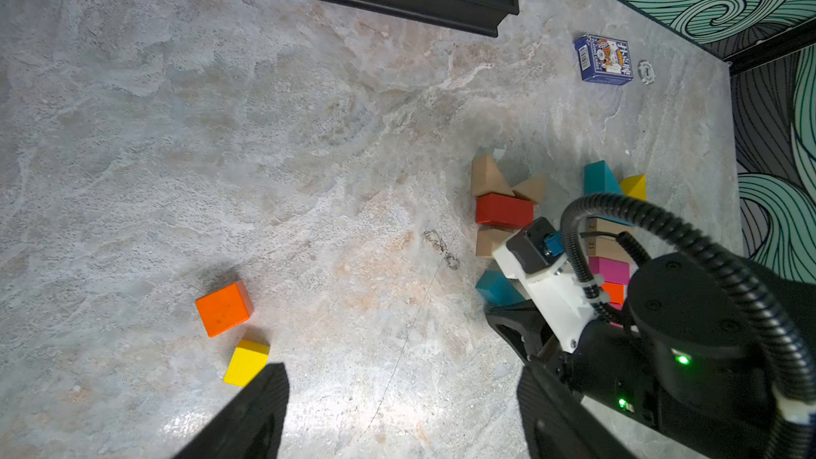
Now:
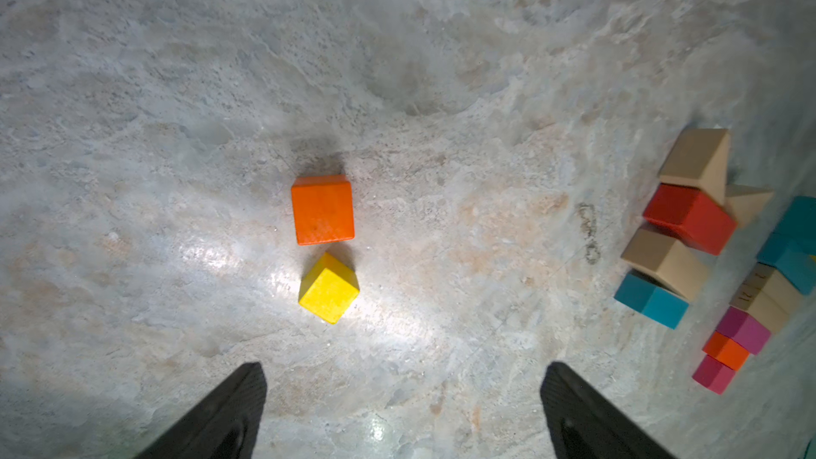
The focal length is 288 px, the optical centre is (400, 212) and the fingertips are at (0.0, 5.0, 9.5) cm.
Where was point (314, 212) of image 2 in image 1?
[215, 311]
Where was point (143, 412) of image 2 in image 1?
out of view
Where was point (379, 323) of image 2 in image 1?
[303, 379]
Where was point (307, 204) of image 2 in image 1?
[209, 307]
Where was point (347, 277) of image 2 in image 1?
[257, 348]
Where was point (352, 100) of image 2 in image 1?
[232, 232]
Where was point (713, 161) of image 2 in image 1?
[487, 172]
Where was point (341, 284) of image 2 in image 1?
[252, 354]
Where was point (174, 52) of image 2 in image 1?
[105, 250]
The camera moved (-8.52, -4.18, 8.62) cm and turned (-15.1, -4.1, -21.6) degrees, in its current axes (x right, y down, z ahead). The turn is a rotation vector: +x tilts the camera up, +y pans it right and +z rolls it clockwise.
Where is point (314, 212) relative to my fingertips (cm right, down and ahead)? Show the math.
In image 1: (215, 311)
Lens distortion: small
With the camera's turn undone = (215, 311) rotated by (15.1, 4.1, 21.6) degrees = (238, 166)
Disparity in x = 238 - 314 = -76 px
Pixels from centre = 238 - 400 = -162 px
Depth = (focal length * move right - pixels from centre * move ahead) / disparity = (288 * (-8.52) - (-162) * 8.62) / (-76) = (-2453.76 - (-1396.44)) / (-76) = -1057.32 / (-76) = 13.9 cm
Right of the camera = (x - centre x) * depth / focal length = (314 - 400) * 13.9 / 288 = -4.2 cm
Down from the camera = (y - centre y) * depth / focal length = (212 - 212) * 13.9 / 288 = 0.0 cm
From the fingertips = (right, down, depth) - fingertips = (-4.2, 0.0, 13.9) - (0.0, 5.0, 9.5) = (-4.2, -5.0, 4.4) cm
Would closing now pinch that exact spot? no
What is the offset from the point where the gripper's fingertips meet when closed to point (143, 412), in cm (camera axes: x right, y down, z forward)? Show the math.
In image 1: out of view, so can't triangulate
Depth by eye: about 17.5 cm
Right of the camera: about -15.7 cm
Down from the camera: about 11.4 cm
From the fingertips = (right, down, depth) - fingertips = (-15.7, 11.4, 17.5) - (0.0, 5.0, 9.5) = (-15.7, 6.4, 8.0) cm
Would closing now pinch that exact spot? no
